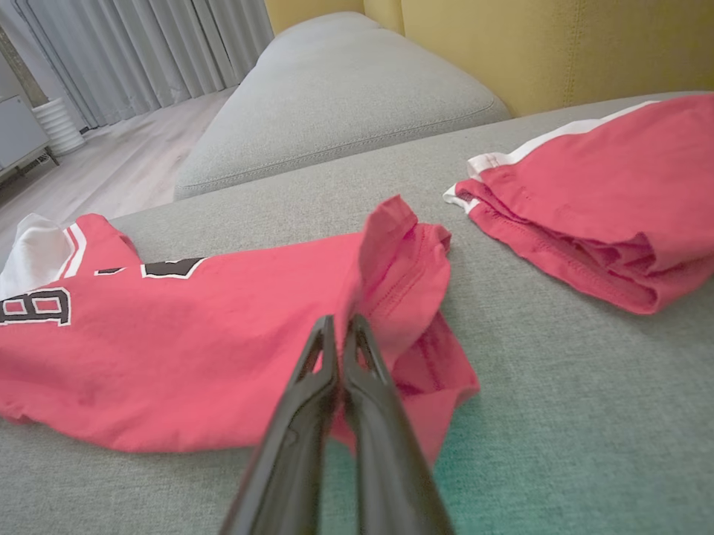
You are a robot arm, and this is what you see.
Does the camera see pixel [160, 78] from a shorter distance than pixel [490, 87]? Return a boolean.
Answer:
False
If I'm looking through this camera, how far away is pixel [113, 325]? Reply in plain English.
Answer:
It's 7.7 inches away.
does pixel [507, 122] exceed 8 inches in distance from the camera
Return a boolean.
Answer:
True
